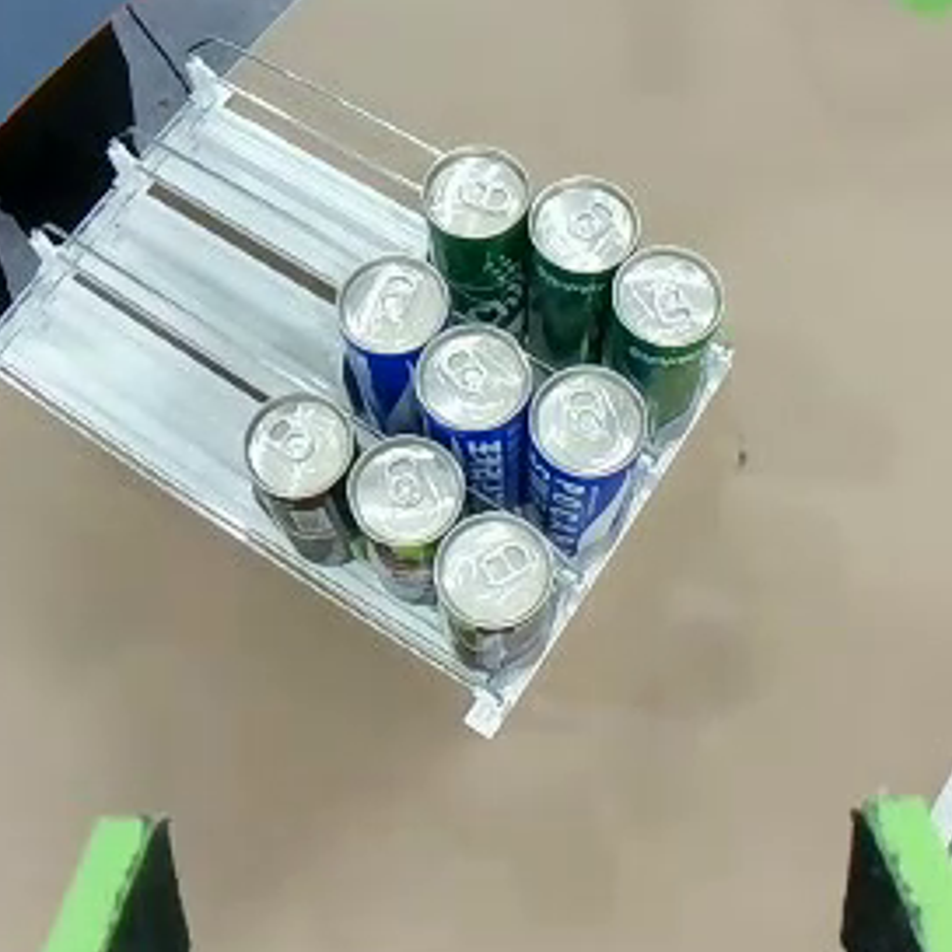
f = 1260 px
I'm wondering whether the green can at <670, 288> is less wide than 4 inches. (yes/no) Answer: Yes.
